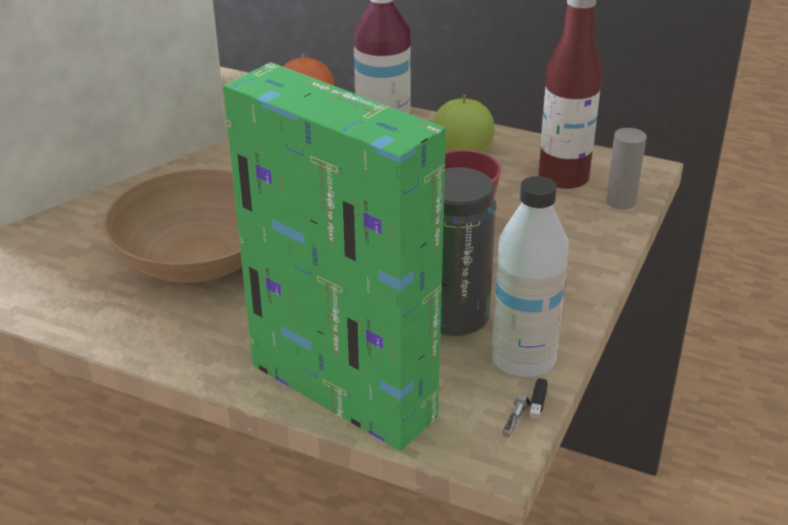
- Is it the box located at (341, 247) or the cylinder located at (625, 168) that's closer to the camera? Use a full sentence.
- Of the box located at (341, 247) and the cylinder located at (625, 168), nearest the camera position is the box.
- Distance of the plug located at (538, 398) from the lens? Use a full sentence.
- The plug located at (538, 398) has a depth from the camera of 0.951 metres.
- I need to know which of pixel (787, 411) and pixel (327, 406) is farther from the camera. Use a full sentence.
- Ranking pixel (787, 411) and pixel (327, 406) by depth, the farther comes out as pixel (787, 411).
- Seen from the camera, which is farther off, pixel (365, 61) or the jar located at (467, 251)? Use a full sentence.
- Of pixel (365, 61) and the jar located at (467, 251), the one with the larger depth is pixel (365, 61).
